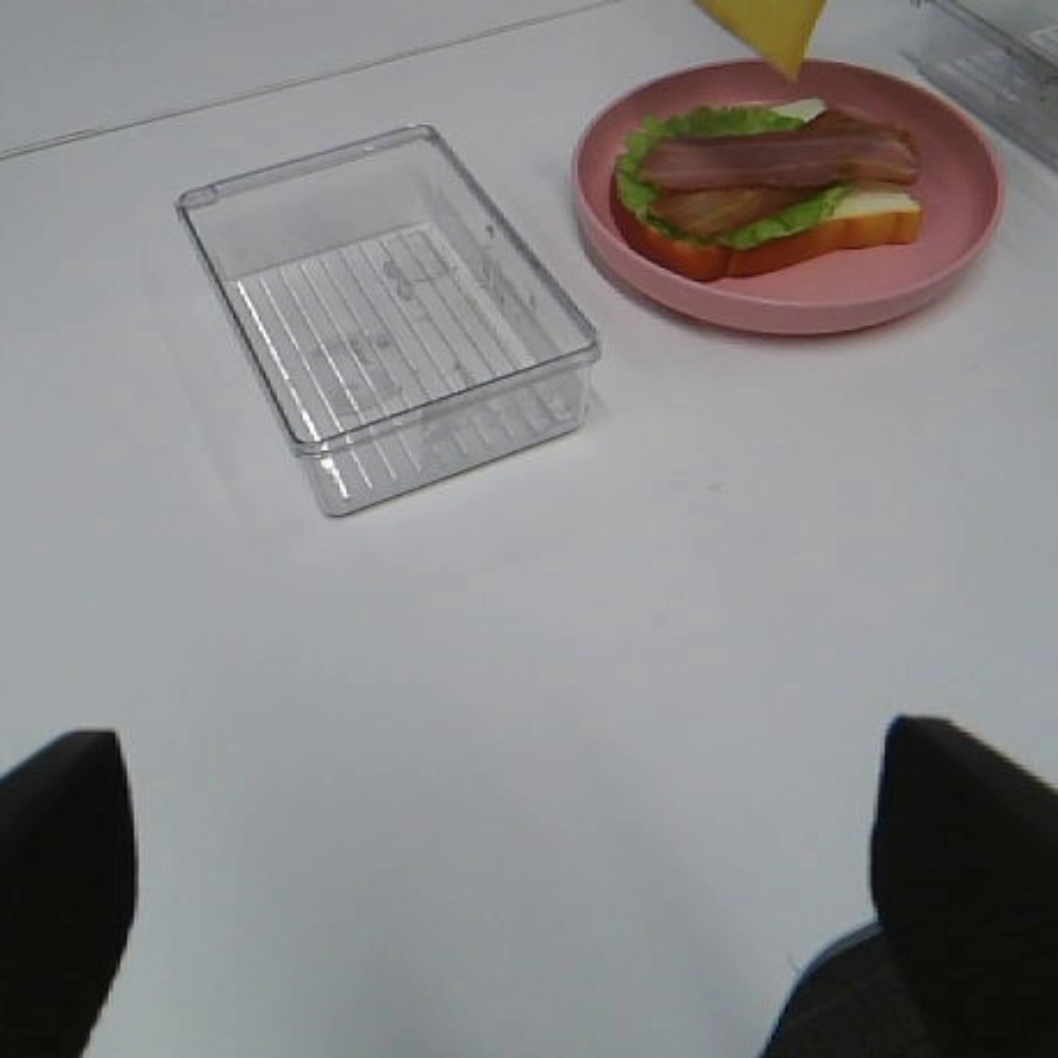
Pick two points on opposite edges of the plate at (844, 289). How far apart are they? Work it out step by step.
True span ≈ 20.3 cm
Edges: (576, 197), (1001, 197)
Span in pixels = 1001 - 576 = 425 px
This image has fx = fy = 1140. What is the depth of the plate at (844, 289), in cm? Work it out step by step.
Depth = focal length × true span / span in pixels = 1140 × 20.3 / 425 = 54.5 cm
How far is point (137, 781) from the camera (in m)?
0.40
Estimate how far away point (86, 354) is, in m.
0.54
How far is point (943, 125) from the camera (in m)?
0.59
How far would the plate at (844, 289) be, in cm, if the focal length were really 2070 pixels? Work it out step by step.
Depth = focal length × true span / span in pixels = 2070 × 20.3 / 425 = 98.9 cm
